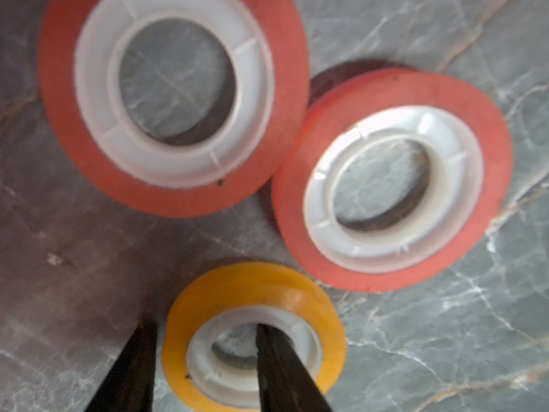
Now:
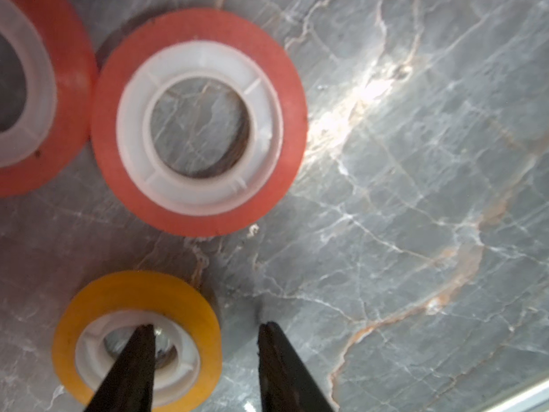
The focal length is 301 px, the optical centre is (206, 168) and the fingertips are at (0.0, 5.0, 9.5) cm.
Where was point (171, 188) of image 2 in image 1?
[334, 238]
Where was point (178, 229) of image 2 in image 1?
[332, 280]
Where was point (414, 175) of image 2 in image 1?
out of view
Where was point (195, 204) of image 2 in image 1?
[352, 257]
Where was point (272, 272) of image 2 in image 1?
[385, 327]
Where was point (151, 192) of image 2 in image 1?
[316, 240]
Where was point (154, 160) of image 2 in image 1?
[330, 209]
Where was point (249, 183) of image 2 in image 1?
[412, 250]
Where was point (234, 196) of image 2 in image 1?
[393, 258]
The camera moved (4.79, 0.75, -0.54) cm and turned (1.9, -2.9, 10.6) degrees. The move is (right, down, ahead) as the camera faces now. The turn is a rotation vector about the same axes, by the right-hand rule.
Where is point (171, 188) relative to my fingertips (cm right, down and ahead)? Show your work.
Same point in image 1: (334, 238)
Lens distortion: small
Corrected for the turn = (334, 238) rotated by (-1.9, 2.9, -10.6) degrees = (365, 223)
Disparity in x = 365 - 171 = 194 px
Pixels from centre = 365 - 206 = 159 px
Depth = (focal length * move right - pixels from centre * move ahead) / disparity = (301 * 4.79 - 159 * (-0.54)) / 194 = (1441.79 - (-85.86)) / 194 = 1527.65 / 194 = 7.9 cm
Right of the camera = (x - centre x) * depth / focal length = (171 - 206) * 7.9 / 301 = -0.9 cm
Down from the camera = (y - centre y) * depth / focal length = (188 - 168) * 7.9 / 301 = 0.5 cm
From the fingertips = (right, down, depth) - fingertips = (-0.9, 0.5, 7.9) - (0.0, 5.0, 9.5) = (-0.9, -4.5, -1.6) cm
Between the fingers? no
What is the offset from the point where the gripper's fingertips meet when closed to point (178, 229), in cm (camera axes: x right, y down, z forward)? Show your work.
Same point in image 1: (332, 280)
Lens distortion: small
Corrected for the turn = (332, 280) rotated by (-1.9, 2.9, -10.6) degrees = (372, 267)
Disparity in x = 372 - 178 = 194 px
Pixels from centre = 372 - 206 = 166 px
Depth = (focal length * move right - pixels from centre * move ahead) / disparity = (301 * 4.79 - 166 * (-0.54)) / 194 = (1441.79 - (-89.64)) / 194 = 1531.43 / 194 = 7.9 cm
Right of the camera = (x - centre x) * depth / focal length = (178 - 206) * 7.9 / 301 = -0.7 cm
Down from the camera = (y - centre y) * depth / focal length = (229 - 168) * 7.9 / 301 = 1.6 cm
From the fingertips = (right, down, depth) - fingertips = (-0.7, 1.6, 7.9) - (0.0, 5.0, 9.5) = (-0.7, -3.4, -1.6) cm
Between the fingers? no
